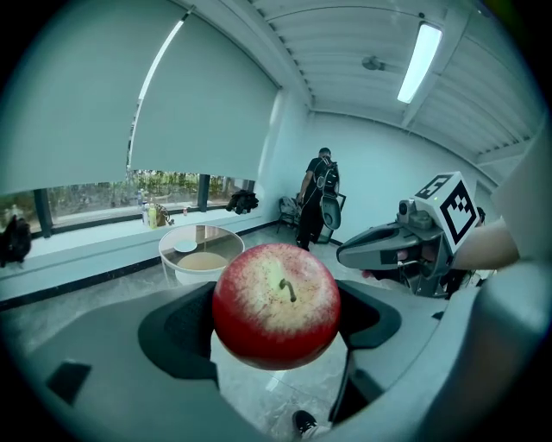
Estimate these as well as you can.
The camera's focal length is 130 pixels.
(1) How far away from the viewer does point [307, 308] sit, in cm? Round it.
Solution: 7 cm
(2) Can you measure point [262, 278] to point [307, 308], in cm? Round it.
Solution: 3 cm
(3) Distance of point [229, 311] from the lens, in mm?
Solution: 72 mm
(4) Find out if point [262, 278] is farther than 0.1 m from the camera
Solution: no
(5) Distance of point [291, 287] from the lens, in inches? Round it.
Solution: 3 in
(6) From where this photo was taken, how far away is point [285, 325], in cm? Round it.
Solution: 6 cm
